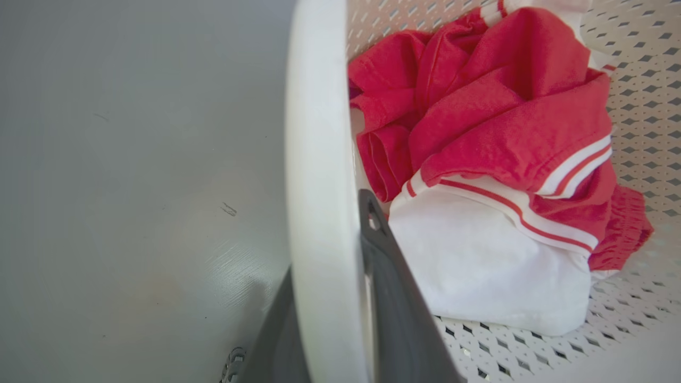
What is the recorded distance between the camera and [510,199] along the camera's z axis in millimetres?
171

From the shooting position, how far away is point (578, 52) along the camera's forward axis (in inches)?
6.33

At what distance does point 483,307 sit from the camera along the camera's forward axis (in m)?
0.176

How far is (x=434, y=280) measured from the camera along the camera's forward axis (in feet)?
0.575

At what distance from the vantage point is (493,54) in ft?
0.591
